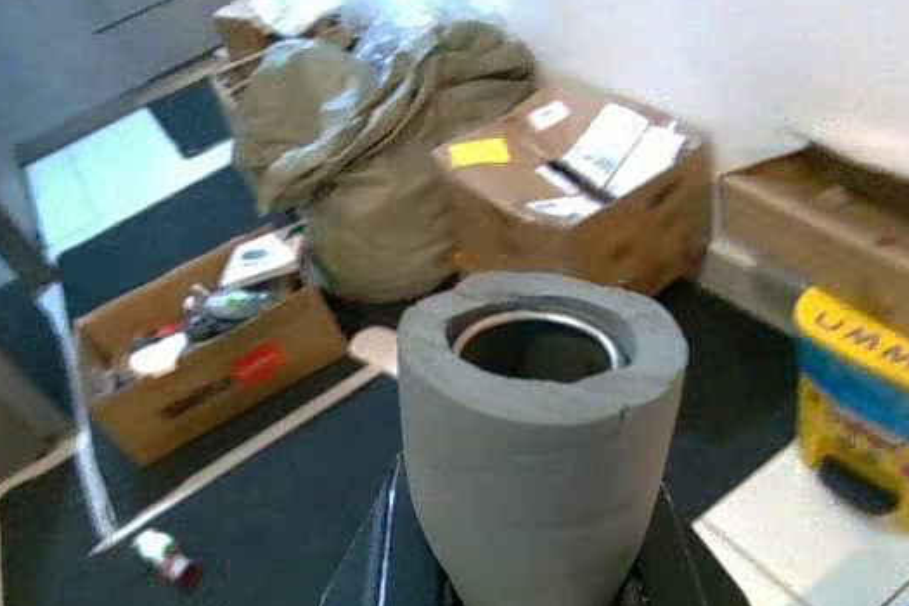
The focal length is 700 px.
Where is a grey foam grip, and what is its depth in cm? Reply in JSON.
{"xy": [534, 473], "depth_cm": 6.0}
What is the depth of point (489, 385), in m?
0.062
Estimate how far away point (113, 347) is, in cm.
147.1
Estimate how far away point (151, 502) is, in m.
1.271
